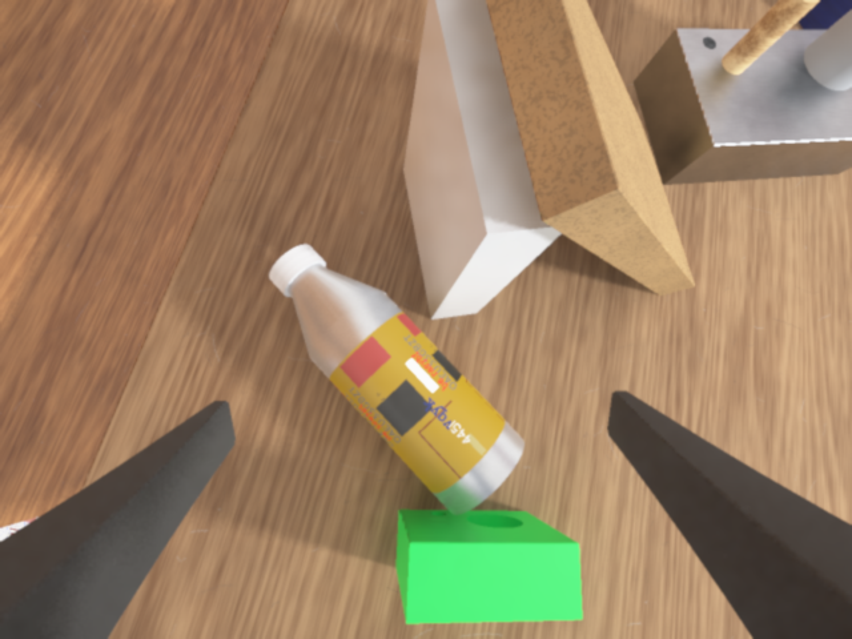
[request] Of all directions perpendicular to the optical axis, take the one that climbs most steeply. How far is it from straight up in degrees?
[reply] approx. 75 degrees
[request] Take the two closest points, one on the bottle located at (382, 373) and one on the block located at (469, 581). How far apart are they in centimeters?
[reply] approx. 0.4 cm
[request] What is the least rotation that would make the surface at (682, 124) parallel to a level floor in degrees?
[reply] approx. 90 degrees
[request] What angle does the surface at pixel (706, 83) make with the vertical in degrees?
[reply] approx. 90 degrees
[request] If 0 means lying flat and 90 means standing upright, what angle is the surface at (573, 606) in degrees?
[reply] approx. 0 degrees
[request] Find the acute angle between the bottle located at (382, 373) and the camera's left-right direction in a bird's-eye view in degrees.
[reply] approx. 46 degrees
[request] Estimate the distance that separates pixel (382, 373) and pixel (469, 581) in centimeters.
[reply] approx. 10.0 cm
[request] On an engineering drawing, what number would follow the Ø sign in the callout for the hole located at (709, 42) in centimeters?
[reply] approx. 1.1 cm
